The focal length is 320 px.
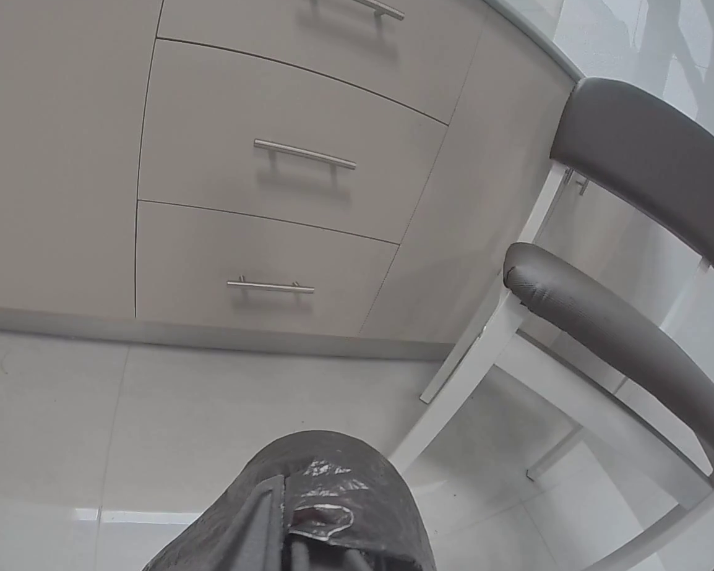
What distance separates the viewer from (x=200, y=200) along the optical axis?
1.394ft

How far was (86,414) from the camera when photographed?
378 mm

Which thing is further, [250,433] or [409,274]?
[409,274]

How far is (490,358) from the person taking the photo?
31.6cm

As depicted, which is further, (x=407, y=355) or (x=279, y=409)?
(x=407, y=355)

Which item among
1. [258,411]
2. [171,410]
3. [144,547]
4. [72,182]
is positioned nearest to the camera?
[144,547]

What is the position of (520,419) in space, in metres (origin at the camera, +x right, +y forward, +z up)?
(0.497, 0.874, -0.374)

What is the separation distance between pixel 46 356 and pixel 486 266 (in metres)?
0.957

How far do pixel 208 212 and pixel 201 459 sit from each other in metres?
0.392

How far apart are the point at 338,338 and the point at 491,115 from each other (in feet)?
1.821

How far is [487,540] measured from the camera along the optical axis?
19.25 inches

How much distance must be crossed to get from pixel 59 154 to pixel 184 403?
45.7 cm

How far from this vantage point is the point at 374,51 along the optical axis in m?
0.408

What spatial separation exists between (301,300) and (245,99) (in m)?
0.351

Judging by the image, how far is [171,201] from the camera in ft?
1.334

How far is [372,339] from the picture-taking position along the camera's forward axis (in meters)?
0.797

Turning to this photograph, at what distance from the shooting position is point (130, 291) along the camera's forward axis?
0.445 m

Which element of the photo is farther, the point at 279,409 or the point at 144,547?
the point at 279,409

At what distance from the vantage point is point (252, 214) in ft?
1.541

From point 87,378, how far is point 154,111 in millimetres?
473

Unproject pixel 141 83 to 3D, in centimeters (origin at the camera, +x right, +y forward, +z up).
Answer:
(-25.4, 31.2, 26.7)

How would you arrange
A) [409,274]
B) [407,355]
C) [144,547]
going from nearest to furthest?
[144,547], [409,274], [407,355]

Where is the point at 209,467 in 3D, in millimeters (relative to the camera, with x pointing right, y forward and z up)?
(-221, 414, -286)
